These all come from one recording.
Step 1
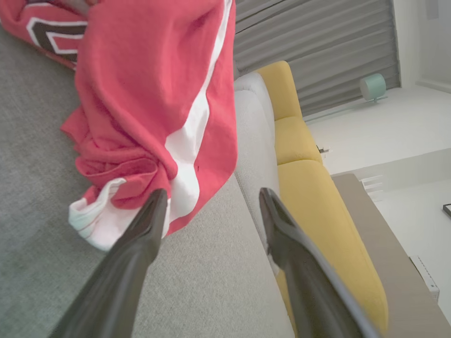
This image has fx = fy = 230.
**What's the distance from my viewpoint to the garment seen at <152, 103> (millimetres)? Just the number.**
125

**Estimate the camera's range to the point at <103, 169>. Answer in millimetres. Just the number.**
124

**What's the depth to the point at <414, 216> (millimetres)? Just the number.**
1571

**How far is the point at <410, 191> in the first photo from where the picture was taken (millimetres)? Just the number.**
1776

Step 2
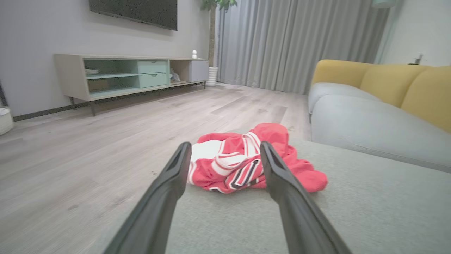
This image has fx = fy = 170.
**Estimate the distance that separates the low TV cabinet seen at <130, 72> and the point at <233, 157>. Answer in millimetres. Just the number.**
1982

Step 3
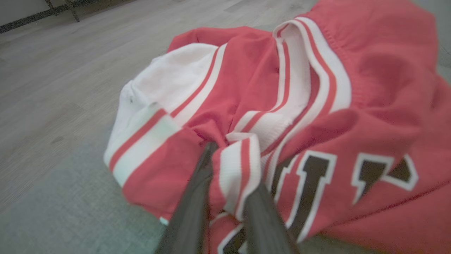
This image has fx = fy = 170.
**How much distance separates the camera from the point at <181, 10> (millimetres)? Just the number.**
1323

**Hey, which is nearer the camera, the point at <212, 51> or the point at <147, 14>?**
point at <212, 51>

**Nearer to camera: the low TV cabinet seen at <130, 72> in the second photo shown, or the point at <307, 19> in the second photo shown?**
low TV cabinet seen at <130, 72> in the second photo shown

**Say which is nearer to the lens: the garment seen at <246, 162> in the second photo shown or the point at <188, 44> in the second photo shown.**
garment seen at <246, 162> in the second photo shown

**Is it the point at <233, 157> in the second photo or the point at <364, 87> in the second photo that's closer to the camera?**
point at <233, 157> in the second photo

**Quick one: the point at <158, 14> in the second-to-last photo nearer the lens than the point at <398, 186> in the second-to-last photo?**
nope

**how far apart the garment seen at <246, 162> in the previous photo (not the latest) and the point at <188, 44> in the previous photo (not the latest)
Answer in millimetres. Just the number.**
3135

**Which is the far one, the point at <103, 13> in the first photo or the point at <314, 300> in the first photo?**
point at <103, 13> in the first photo

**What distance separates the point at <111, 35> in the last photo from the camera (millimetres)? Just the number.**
1029

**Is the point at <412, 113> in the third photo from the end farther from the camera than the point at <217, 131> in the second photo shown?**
yep

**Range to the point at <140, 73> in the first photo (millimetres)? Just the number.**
118

